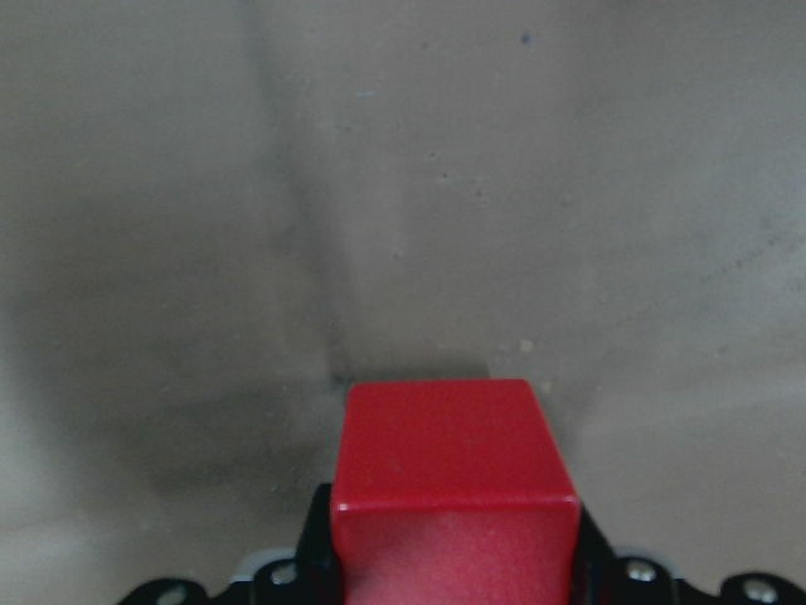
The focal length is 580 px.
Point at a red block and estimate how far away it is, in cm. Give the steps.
Pixel: (455, 511)
Endpoints: (333, 492), (574, 492)
Apparent span = 574 − 333 = 241 px
Actual span ≈ 5.1 cm
Distance = focal length × actual span / apparent span = 580 × 5.1 / 241 = 12.3 cm
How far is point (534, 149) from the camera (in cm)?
15.0
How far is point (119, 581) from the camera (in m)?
0.184
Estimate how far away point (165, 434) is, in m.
0.169
